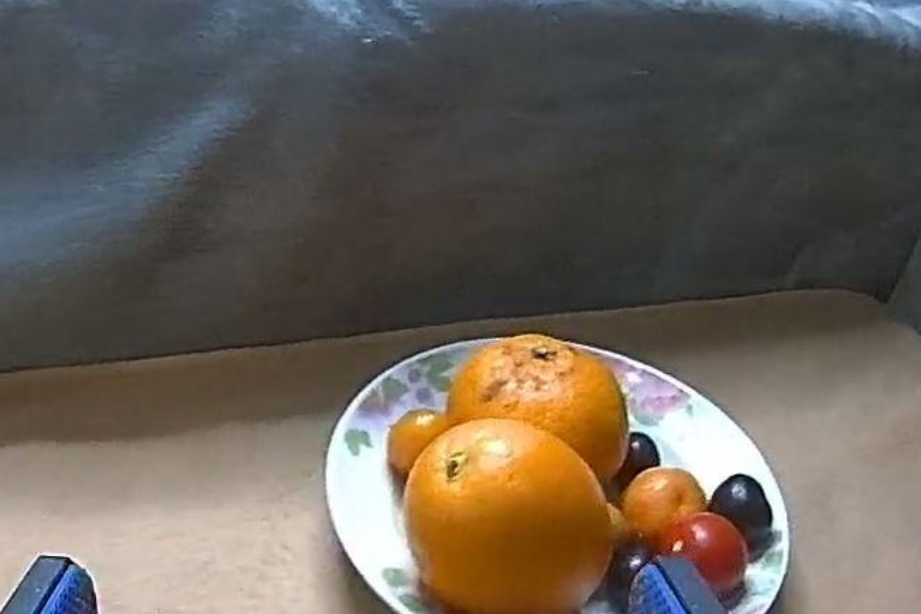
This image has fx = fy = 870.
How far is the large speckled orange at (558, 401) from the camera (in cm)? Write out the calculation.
True span ≈ 6.7 cm
Edge pixels: (464, 364), (628, 430)
Span in pixels = √((628 − 464)² + (430 − 364)²) = 177 px
Distance from the camera = focal length × true span ÷ span in pixels = 870 × 6.7 ÷ 177 = 32.9 cm
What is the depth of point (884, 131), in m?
0.42
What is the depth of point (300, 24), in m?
0.31
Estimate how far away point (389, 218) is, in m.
0.36
